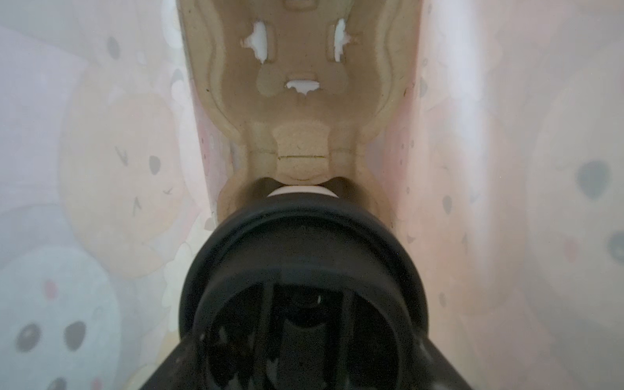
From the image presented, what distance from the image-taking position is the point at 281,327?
0.074m

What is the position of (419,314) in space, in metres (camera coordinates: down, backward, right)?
(0.035, -0.086, 0.034)

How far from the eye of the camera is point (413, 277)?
8.5cm

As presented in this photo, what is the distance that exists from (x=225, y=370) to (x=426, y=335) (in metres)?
0.062

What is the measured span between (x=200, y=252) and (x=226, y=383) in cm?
3.5

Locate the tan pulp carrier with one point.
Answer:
(301, 126)

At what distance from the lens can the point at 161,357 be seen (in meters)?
0.140

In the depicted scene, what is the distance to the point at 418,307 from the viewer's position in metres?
0.086

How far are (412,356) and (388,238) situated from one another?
33mm

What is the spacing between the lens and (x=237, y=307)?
2.87 inches

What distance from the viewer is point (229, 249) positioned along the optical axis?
0.265ft

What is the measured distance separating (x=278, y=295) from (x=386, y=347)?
0.032m

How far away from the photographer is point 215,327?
2.87 inches

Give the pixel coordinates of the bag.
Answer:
(43, 159)

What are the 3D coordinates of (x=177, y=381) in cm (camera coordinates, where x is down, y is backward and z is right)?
(4.8, -7.3, -3.7)

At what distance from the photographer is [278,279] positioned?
0.068 meters
